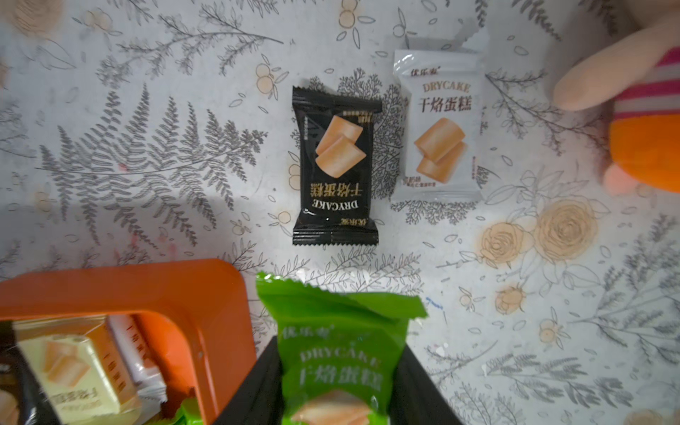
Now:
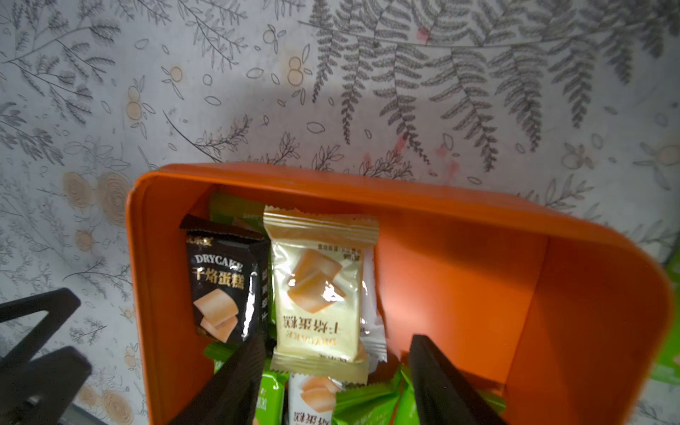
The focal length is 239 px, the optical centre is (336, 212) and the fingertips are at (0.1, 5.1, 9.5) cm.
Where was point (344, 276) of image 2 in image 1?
[83, 352]
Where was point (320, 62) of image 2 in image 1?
[60, 193]
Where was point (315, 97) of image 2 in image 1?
[64, 217]
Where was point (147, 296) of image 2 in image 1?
out of view
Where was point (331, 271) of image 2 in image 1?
[72, 351]
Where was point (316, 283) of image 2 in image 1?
[65, 363]
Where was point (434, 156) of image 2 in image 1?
[158, 243]
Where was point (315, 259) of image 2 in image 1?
[56, 348]
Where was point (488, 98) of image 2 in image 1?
[176, 200]
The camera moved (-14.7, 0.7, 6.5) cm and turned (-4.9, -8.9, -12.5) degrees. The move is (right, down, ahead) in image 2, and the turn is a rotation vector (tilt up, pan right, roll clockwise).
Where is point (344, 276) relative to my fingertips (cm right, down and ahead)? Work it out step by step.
In image 1: (83, 352)
Lens distortion: small
With the camera's turn undone = (83, 352) rotated by (4.9, 8.9, 12.5) degrees = (140, 265)
Parallax in x = 140 − 344 = -204 px
Pixels from centre = 140 − 336 = -196 px
Depth = (focal length × move right − pixels from centre × move ahead) / parallax = (239 × (-14.7) − (-196) × 6.5) / (-204) = (-3513.3 − (-1274)) / (-204) = -2239.3 / (-204) = 11.0 cm
Right of the camera ≈ 0.4 cm
Down from the camera ≈ 2.7 cm
From the fingertips = (right, down, depth) − fingertips = (0.4, 2.7, 11.0) − (0.1, 5.1, 9.5) = (0.3, -2.4, 1.5) cm
Would the fingertips close on that exact spot? no
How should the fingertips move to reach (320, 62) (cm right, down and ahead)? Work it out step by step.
In image 1: (60, 193)
Lens distortion: small
With the camera's turn undone = (60, 193) rotated by (4.9, 8.9, 12.5) degrees = (141, 128)
Parallax in x = 141 − 320 = -179 px
Pixels from centre = 141 − 336 = -195 px
Depth = (focal length × move right − pixels from centre × move ahead) / parallax = (239 × (-14.7) − (-195) × 6.5) / (-179) = (-3513.3 − (-1267.5)) / (-179) = -2245.8 / (-179) = 12.5 cm
Right of the camera ≈ -0.8 cm
Down from the camera ≈ -7.4 cm
From the fingertips = (right, down, depth) − fingertips = (-0.8, -7.4, 12.5) − (0.1, 5.1, 9.5) = (-0.9, -12.5, 3.0) cm
Would the fingertips close on that exact spot? no
